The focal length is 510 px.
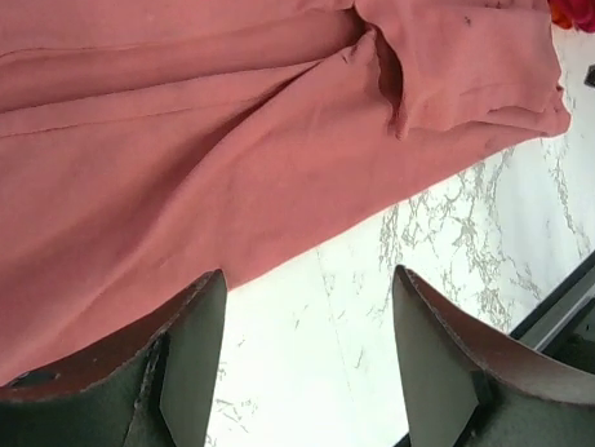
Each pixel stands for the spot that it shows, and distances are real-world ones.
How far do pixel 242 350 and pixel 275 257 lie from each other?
5.2 centimetres

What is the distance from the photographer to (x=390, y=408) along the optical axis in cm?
34.9

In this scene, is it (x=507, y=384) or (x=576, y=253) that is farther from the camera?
(x=576, y=253)

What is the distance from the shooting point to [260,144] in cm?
26.5

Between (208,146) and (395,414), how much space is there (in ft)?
0.761

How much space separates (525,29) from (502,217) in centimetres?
15.3

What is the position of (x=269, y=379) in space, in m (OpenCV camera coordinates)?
(-0.016, 0.086, 0.280)

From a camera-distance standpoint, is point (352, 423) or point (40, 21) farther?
point (352, 423)

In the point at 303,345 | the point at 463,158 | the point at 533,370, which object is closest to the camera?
the point at 533,370

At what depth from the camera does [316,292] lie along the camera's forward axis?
11.76 inches

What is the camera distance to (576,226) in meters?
0.526

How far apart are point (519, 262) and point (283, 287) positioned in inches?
10.59

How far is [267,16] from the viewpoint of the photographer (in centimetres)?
26.2

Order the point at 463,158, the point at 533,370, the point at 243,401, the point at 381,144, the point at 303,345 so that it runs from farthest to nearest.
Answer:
the point at 463,158
the point at 381,144
the point at 303,345
the point at 243,401
the point at 533,370

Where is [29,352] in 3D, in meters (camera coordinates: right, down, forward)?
(-0.107, 0.051, 0.203)

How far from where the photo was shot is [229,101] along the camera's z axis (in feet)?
0.809

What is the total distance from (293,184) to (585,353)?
37.9cm

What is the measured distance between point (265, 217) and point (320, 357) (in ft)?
0.311

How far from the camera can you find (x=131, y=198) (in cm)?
22.3

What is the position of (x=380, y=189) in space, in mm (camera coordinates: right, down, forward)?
(53, -22, 321)

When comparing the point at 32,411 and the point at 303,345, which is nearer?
the point at 32,411

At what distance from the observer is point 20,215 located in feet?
0.647

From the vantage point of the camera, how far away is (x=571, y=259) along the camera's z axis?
524 mm
